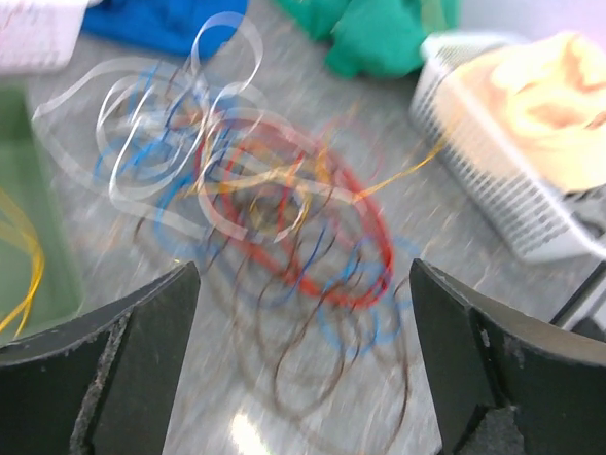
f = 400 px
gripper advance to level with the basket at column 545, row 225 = 208 millimetres.
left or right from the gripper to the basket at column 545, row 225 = Right.
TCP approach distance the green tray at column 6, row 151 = 184 millimetres.
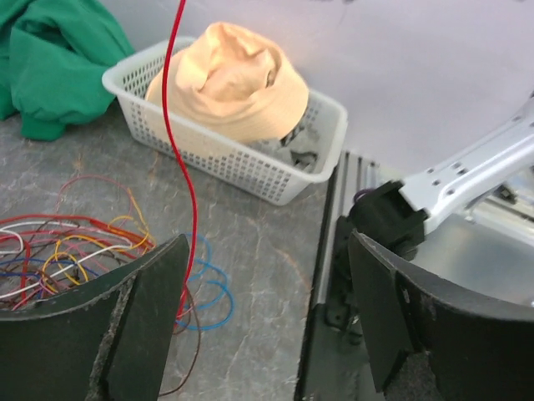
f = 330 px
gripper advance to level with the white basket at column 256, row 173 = 251 millimetres.
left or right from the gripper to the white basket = Left.
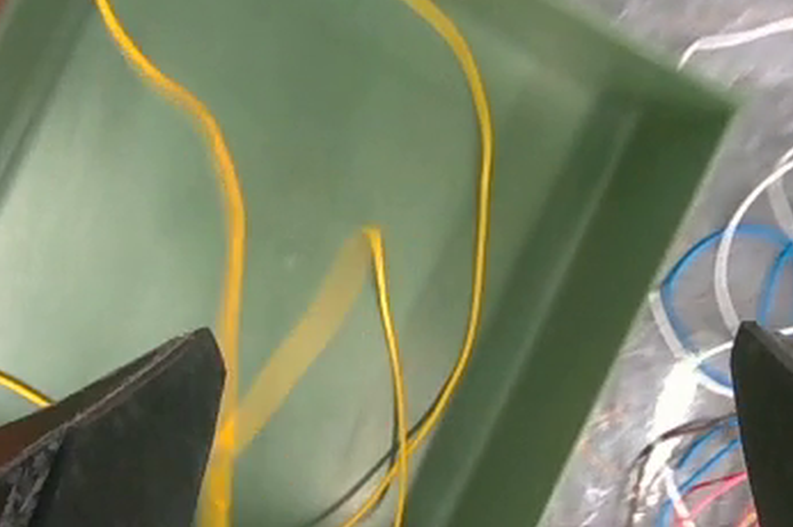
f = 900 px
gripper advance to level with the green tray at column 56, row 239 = 88 millimetres.
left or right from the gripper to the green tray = Left.
